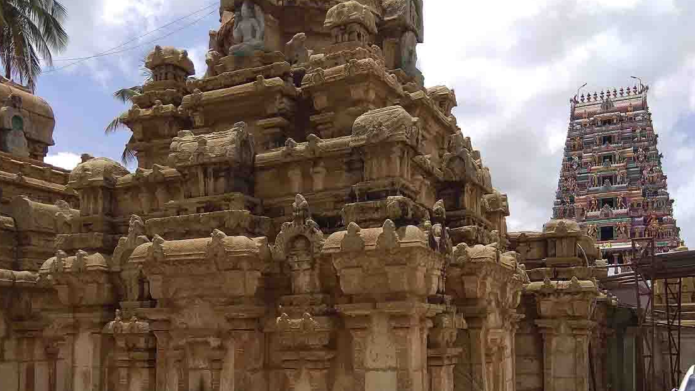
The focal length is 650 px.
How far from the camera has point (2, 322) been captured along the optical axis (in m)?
13.1

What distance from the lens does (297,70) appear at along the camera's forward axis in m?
11.4

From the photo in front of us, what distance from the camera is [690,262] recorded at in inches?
662

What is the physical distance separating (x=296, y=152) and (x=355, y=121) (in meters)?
1.08

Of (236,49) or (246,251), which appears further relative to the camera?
(236,49)

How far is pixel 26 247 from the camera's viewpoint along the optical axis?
47.4 feet

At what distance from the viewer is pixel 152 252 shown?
9.38 metres

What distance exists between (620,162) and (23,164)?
47263 mm

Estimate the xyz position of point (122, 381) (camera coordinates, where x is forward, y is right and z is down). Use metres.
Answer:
(10.45, -3.61, 2.99)

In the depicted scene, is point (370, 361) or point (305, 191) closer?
point (370, 361)

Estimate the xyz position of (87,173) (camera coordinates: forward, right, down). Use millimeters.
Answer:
(11534, -4590, -389)

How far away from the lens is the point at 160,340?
9.86 meters

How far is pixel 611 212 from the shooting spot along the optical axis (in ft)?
168

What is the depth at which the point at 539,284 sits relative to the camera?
1499 centimetres

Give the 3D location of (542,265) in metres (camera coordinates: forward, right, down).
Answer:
(15.80, 4.73, 1.69)

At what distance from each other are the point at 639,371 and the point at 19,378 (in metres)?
20.1

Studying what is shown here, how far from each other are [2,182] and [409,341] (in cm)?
1195

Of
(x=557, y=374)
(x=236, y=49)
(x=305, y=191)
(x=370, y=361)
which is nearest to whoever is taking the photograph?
(x=370, y=361)

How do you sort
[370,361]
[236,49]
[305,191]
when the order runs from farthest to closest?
[236,49], [305,191], [370,361]

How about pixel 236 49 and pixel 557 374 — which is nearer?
pixel 236 49

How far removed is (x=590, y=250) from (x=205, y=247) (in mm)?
10717

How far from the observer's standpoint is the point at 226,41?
13218 millimetres

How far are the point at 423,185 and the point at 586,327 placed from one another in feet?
21.9
